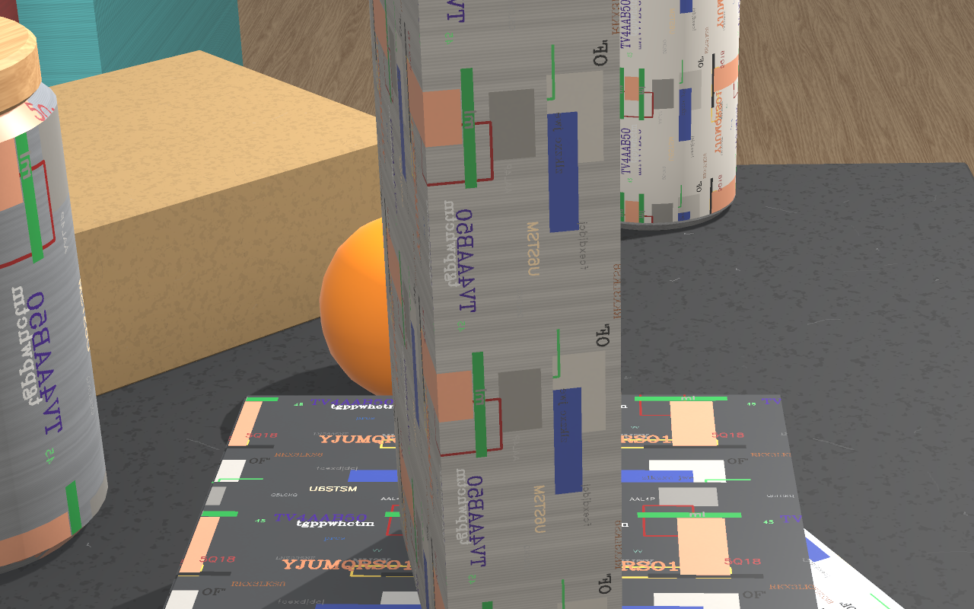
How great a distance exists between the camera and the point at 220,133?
2.395 feet

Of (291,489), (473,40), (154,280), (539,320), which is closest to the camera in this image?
(473,40)

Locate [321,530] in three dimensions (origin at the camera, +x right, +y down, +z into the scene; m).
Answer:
(-0.042, 0.058, 0.479)

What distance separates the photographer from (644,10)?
0.750 meters

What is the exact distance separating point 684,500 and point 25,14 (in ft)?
4.822

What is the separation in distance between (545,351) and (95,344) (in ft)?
1.082

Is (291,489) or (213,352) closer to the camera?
(291,489)

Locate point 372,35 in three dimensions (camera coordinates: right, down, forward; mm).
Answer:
(-26, -60, 422)

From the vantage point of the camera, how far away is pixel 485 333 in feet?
1.188

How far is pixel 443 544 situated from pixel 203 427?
27.6 cm

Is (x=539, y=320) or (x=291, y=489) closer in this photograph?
(x=539, y=320)

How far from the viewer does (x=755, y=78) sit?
119.00 inches

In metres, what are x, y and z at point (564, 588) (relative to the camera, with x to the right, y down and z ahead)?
(0.016, 0.058, 0.389)

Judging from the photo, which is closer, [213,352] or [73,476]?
[73,476]

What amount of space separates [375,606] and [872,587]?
14.3 cm

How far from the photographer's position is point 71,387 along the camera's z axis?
55.9 centimetres

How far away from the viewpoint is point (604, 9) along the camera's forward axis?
34.0 centimetres

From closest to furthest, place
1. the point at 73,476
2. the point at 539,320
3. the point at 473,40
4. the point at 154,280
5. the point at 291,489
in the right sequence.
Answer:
the point at 473,40, the point at 539,320, the point at 291,489, the point at 73,476, the point at 154,280

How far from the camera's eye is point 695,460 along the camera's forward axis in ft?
1.660

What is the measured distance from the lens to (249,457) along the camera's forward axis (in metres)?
0.516

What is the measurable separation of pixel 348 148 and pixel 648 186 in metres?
0.139

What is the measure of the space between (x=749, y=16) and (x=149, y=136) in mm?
2729

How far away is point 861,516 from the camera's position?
22.69 inches
